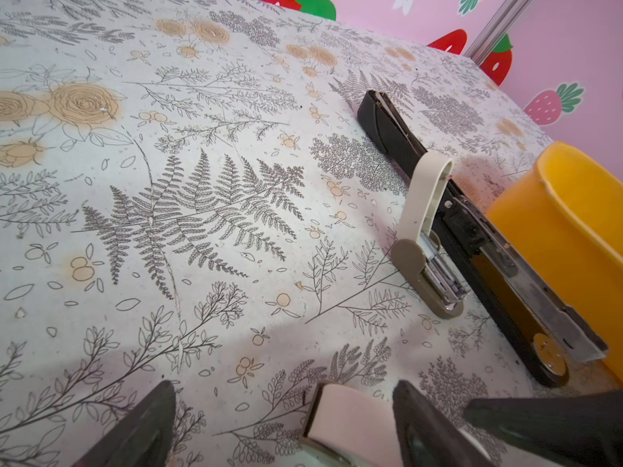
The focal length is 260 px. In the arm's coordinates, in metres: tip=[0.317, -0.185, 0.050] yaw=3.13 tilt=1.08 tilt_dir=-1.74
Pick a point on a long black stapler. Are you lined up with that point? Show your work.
Long black stapler: at (542, 326)
Where the gripper would land if lowered straight down: (258, 406)
Offset right in the image ≈ 0.227 m
Offset up in the image ≈ 0.055 m
Image right, in the arm's axes = (cos(yaw), sin(yaw)) = (cos(3.13), sin(3.13)) = (-1.000, 0.012)
Image up, in the arm's axes = (-sin(yaw), cos(yaw)) = (-0.012, -1.000)
Move = offset right · image right + offset up · image up = 0.227 · (-1.000, 0.012) + 0.055 · (-0.012, -1.000) = (-0.228, -0.052) m
Target = tip + move = (0.317, -0.185) + (-0.228, -0.052) = (0.089, -0.237) m
Distance to move = √((-0.228)² + (-0.052)²) = 0.234 m
Lined up (within 0.02 m)? 0.234 ≥ 0.02, so no
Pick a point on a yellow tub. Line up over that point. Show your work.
Yellow tub: at (591, 237)
Where the gripper would land if lowered straight down: (258, 406)
Offset right in the image ≈ 0.226 m
Offset up in the image ≈ 0.098 m
Image right, in the arm's axes = (cos(yaw), sin(yaw)) = (cos(3.13), sin(3.13)) = (-1.000, 0.012)
Image up, in the arm's axes = (-sin(yaw), cos(yaw)) = (-0.012, -1.000)
Move = offset right · image right + offset up · image up = 0.226 · (-1.000, 0.012) + 0.098 · (-0.012, -1.000) = (-0.227, -0.095) m
Target = tip + move = (0.317, -0.185) + (-0.227, -0.095) = (0.090, -0.280) m
Distance to move = √((-0.227)² + (-0.095)²) = 0.246 m
Already lined up (within 0.02 m)? 0.246 ≥ 0.02, so no
